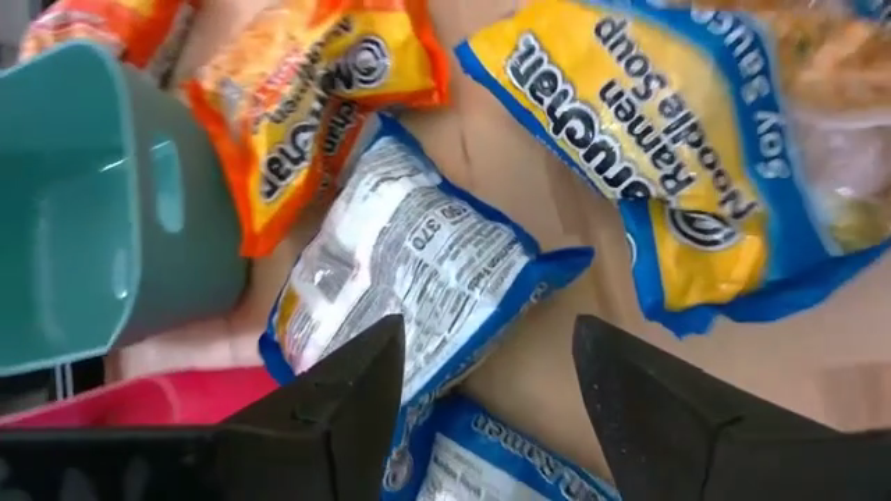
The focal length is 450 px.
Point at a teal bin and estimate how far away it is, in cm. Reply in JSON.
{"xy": [103, 256], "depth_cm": 30.5}
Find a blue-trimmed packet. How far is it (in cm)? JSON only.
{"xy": [490, 465], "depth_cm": 16.9}
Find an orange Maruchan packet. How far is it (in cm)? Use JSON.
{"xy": [137, 27], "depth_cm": 27.0}
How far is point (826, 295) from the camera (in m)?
0.13
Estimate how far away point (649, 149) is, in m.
0.13
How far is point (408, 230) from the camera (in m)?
0.17
